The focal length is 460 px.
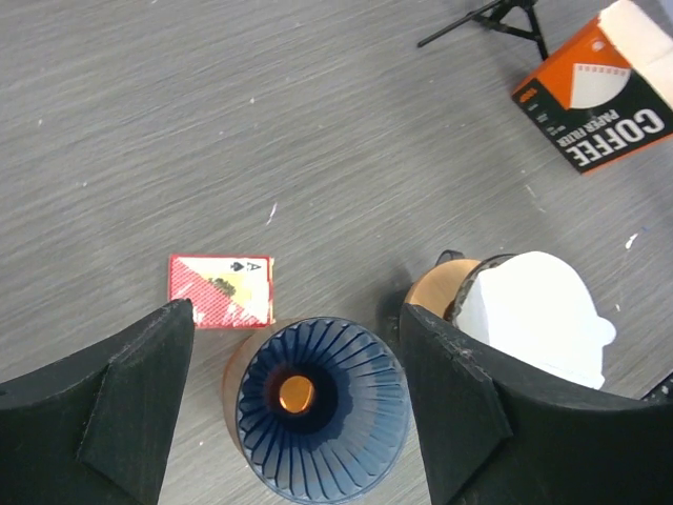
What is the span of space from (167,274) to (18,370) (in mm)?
144

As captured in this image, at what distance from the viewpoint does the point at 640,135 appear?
498 mm

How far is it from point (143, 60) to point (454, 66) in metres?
0.357

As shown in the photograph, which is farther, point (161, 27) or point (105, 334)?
point (161, 27)

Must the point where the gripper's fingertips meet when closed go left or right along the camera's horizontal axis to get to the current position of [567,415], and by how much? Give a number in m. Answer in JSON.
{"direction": "right", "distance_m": 0.042}

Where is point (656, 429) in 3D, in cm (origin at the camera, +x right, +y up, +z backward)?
(3.2, -1.8, -4.7)

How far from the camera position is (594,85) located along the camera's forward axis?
49.8 cm

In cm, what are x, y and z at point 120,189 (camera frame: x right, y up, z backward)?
(-20.2, 5.9, -41.0)

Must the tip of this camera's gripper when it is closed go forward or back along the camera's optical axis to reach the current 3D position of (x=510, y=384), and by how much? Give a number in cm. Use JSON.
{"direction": "back", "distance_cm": 6.9}

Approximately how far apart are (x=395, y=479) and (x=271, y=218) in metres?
0.278

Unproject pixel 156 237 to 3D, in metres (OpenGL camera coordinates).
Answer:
(-0.168, 0.014, -0.412)

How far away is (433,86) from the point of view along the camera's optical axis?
1.784 ft

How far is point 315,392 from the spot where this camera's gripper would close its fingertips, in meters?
0.173

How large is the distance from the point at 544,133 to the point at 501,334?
1.237 feet

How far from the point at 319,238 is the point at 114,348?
37.0 centimetres

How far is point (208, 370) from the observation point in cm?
40.2

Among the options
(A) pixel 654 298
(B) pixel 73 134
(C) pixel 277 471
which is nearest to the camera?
(C) pixel 277 471

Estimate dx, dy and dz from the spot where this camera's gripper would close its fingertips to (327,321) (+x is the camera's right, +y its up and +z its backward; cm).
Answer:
(0.8, -1.9, -10.1)

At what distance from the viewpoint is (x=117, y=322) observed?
38.7 cm

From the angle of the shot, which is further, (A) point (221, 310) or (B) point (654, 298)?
(B) point (654, 298)

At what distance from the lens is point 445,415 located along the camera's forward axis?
103mm

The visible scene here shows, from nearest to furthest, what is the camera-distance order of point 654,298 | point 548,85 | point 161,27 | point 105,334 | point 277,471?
1. point 277,471
2. point 105,334
3. point 161,27
4. point 548,85
5. point 654,298

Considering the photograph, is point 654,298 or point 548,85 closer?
point 548,85

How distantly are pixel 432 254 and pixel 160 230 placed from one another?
0.919 ft

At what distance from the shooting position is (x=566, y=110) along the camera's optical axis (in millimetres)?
540

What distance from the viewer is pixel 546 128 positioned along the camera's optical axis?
0.573 m

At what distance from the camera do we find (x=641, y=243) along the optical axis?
58.9cm
